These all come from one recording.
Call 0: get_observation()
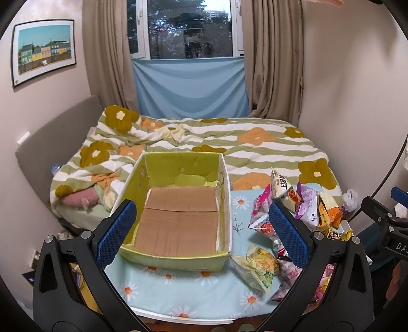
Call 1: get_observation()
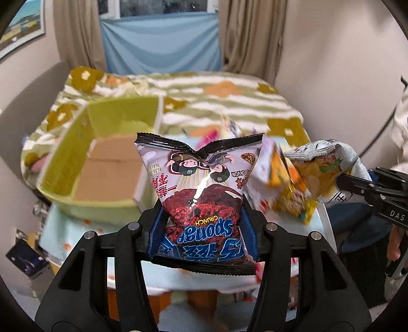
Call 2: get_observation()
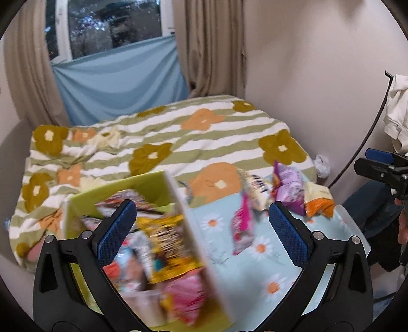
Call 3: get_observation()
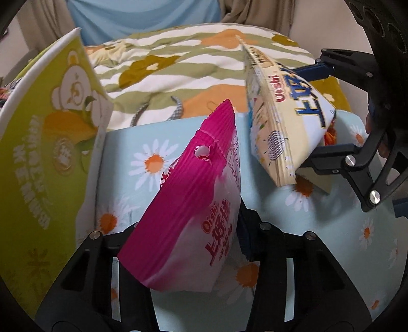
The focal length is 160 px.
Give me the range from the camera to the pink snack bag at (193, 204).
0.052 m
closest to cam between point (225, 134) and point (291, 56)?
point (225, 134)
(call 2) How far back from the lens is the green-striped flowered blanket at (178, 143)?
0.827 m
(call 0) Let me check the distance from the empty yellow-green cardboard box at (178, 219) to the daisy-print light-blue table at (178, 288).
0.201 m
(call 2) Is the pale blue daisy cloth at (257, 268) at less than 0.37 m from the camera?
yes
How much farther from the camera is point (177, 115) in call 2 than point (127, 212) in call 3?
0.917 m
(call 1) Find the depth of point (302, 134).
0.754 m
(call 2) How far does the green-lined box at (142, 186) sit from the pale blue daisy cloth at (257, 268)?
0.304 m
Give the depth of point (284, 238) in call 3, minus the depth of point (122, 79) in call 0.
-1.155 m
